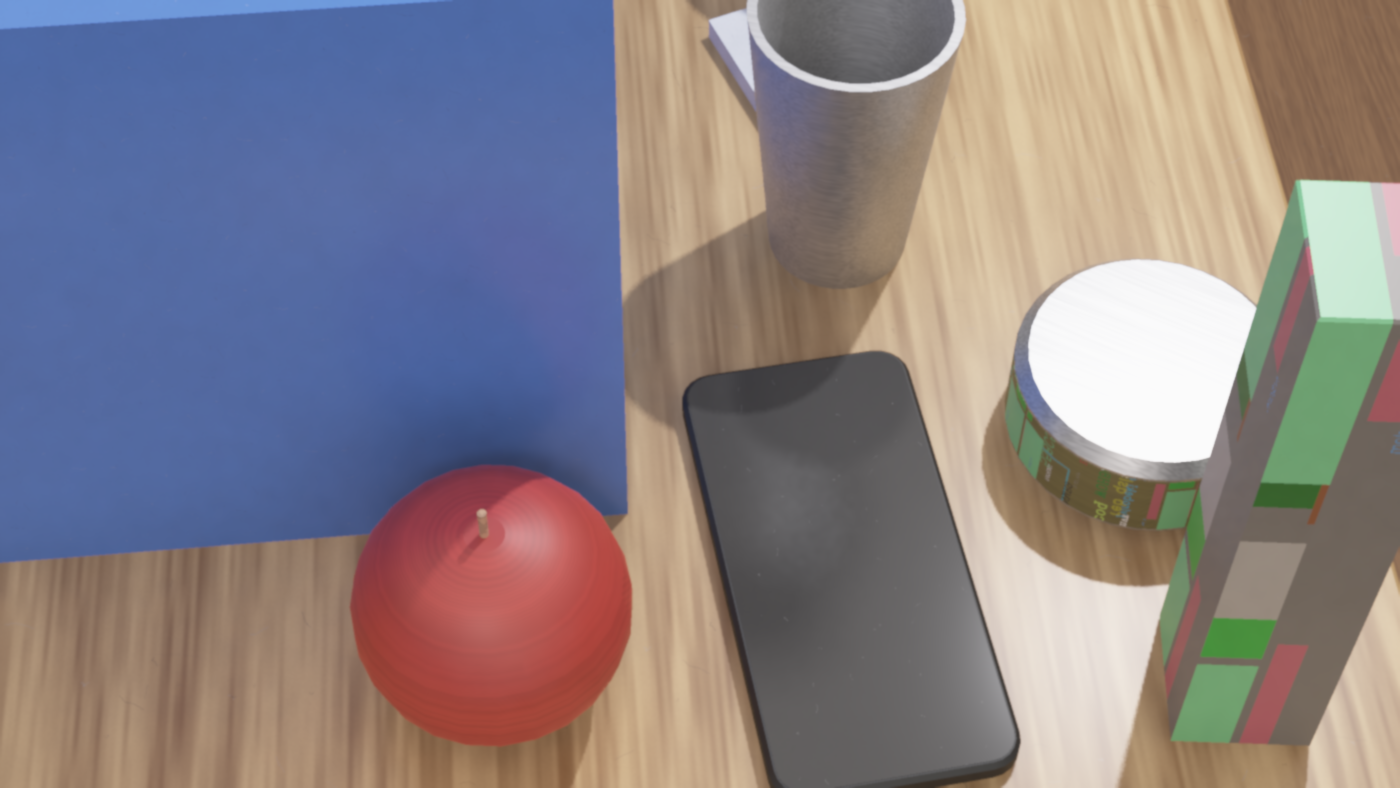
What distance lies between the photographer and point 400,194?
0.605 m

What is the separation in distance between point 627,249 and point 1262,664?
25.9cm

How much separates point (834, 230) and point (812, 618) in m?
0.131

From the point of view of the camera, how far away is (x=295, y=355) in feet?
2.145

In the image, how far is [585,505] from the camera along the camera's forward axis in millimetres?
663

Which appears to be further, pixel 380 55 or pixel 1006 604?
pixel 1006 604

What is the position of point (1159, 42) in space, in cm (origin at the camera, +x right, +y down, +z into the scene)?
(16.4, -12.6, 85.5)

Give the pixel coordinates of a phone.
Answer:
(846, 578)

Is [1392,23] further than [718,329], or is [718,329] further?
[1392,23]

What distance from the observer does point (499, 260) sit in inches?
24.80

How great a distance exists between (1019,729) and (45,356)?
0.960 feet

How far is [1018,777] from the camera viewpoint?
2.232ft

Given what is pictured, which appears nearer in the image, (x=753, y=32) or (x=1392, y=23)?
(x=753, y=32)

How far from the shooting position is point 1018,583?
719mm

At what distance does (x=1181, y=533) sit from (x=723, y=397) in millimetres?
147

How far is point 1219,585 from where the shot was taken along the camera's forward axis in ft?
2.053

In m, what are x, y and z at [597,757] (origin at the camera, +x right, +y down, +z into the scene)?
(-0.029, 0.104, 0.683)

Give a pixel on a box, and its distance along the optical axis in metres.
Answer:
[1295, 482], 0.581 metres

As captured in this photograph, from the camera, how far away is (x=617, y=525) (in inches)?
28.75
